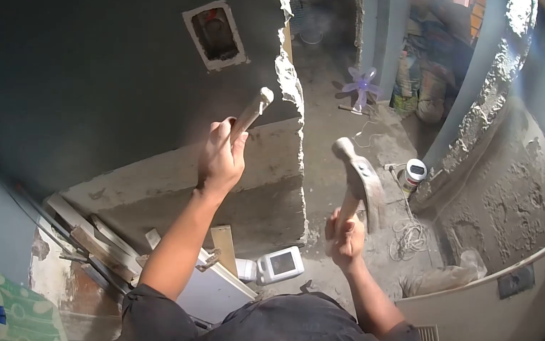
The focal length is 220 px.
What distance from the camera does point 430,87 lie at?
5.638 ft

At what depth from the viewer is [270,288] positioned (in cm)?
138.7

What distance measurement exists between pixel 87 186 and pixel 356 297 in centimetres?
82.1

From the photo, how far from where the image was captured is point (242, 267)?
4.347ft

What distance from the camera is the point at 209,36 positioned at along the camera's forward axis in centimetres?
31.6

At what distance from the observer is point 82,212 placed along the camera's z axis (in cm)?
64.1

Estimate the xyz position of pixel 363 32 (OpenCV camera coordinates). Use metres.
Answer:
(0.844, -1.250, 1.597)

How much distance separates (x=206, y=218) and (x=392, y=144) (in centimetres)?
192.5

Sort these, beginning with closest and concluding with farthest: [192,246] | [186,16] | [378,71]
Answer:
[186,16] → [192,246] → [378,71]

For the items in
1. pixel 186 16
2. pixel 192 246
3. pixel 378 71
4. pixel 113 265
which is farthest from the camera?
pixel 378 71

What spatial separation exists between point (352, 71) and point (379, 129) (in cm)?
61.9

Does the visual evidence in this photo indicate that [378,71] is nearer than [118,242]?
No

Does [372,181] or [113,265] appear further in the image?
[113,265]

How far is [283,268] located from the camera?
1333 mm

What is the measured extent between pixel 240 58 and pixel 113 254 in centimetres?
96.5

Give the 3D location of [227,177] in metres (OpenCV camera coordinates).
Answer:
(-0.077, 0.012, 0.373)

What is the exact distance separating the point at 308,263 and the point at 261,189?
40.16 inches

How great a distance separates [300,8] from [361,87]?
5.971 feet

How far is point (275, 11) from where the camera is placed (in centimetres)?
25.5

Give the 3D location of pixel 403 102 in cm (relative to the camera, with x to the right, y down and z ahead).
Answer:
(143.8, -74.9, 202.5)

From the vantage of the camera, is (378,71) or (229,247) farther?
(378,71)

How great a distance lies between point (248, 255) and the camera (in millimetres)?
1477

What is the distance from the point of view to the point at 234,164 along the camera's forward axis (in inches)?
14.89
